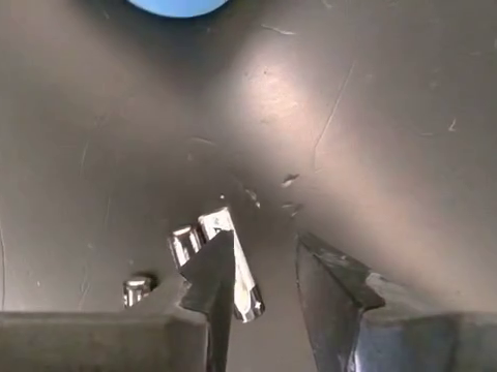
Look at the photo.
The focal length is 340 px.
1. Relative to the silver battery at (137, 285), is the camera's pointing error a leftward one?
no
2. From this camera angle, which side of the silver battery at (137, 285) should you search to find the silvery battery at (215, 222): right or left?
right
